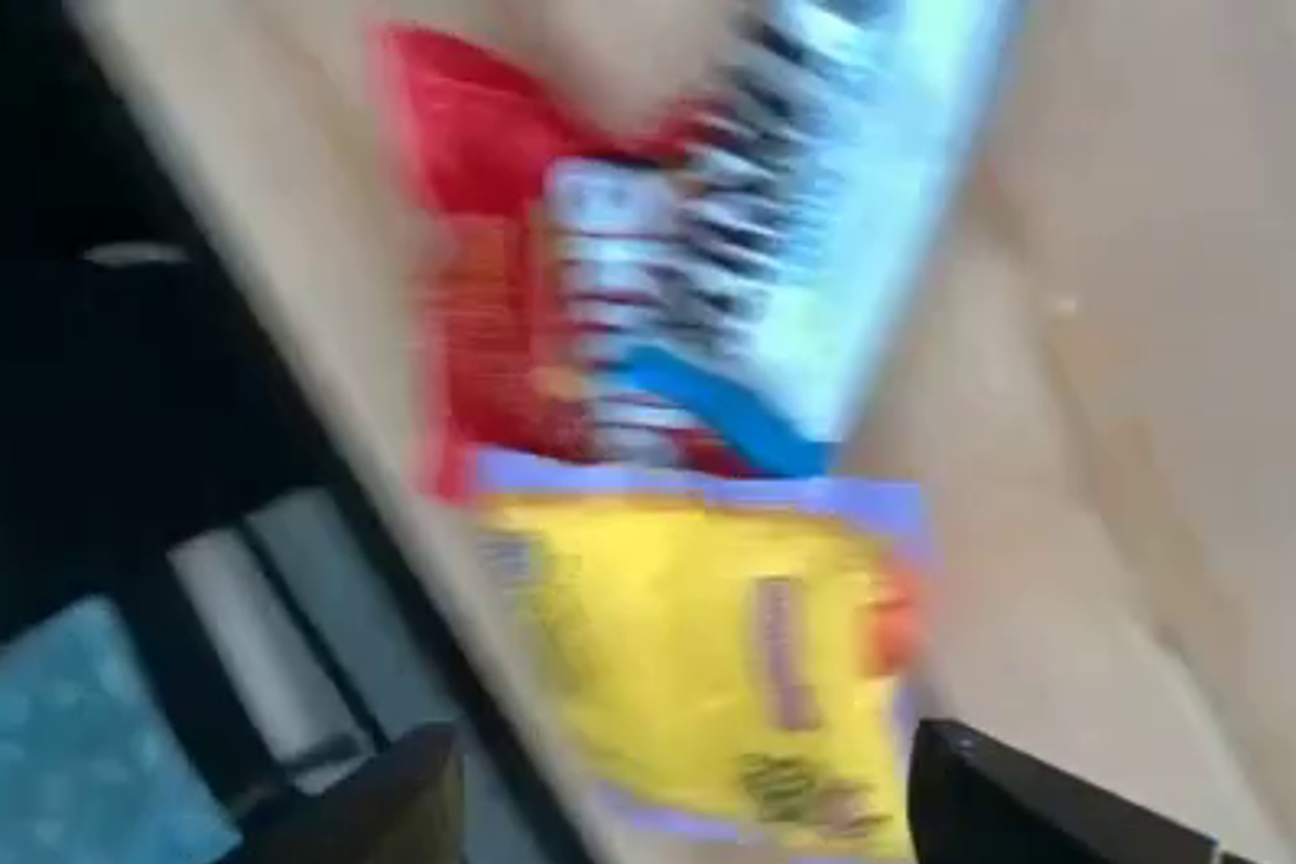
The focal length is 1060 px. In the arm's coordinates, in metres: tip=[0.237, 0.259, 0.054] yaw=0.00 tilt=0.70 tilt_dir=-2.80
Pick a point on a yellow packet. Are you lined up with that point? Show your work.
Yellow packet: pixel (716, 596)
Spot straight below the gripper: (914, 563)
Gap right in the picture ≈ -0.027 m
Gap up in the picture ≈ -0.013 m
Picture right, in the arm's axes = (cos(yaw), sin(yaw)) = (cos(0.00), sin(0.00)) = (1.000, 0.000)
Picture up, in the arm's axes = (-sin(yaw), cos(yaw)) = (0.000, 1.000)
Move = gap right · picture right + gap up · picture up = -0.027 · (1.000, 0.000) + (-0.013) · (0.000, 1.000) = (-0.027, -0.013) m
Goal = tip + move = (0.237, 0.259) + (-0.027, -0.013) = (0.210, 0.246) m
Length of the move = √((-0.027)² + (-0.013)²) = 0.030 m
Lined up (within 0.02 m)? 0.030 ≥ 0.02, so no
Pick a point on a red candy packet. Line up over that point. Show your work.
Red candy packet: pixel (550, 196)
Spot straight below the gripper: (914, 563)
Gap right in the picture ≈ -0.059 m
Gap up in the picture ≈ 0.040 m
Picture right, in the arm's axes = (cos(yaw), sin(yaw)) = (cos(0.00), sin(0.00)) = (1.000, 0.000)
Picture up, in the arm's axes = (-sin(yaw), cos(yaw)) = (0.000, 1.000)
Move = gap right · picture right + gap up · picture up = -0.059 · (1.000, 0.000) + 0.040 · (0.000, 1.000) = (-0.059, 0.040) m
Goal = tip + move = (0.237, 0.259) + (-0.059, 0.040) = (0.178, 0.299) m
Length of the move = √((-0.059)² + 0.040²) = 0.071 m
Lined up before the move (within 0.02 m)? 0.071 ≥ 0.02, so no
